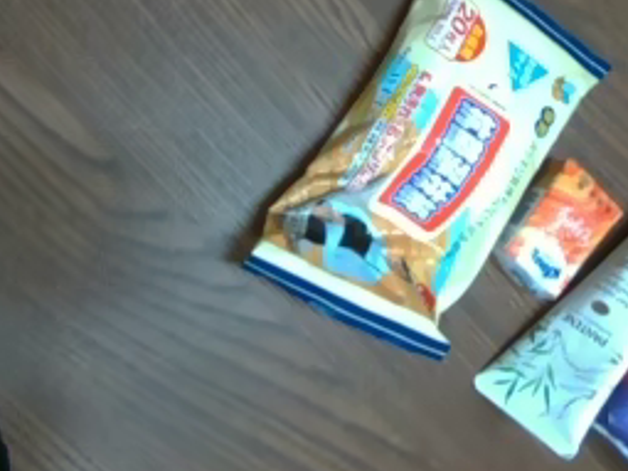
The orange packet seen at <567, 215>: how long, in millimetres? 79
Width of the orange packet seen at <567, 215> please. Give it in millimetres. 55
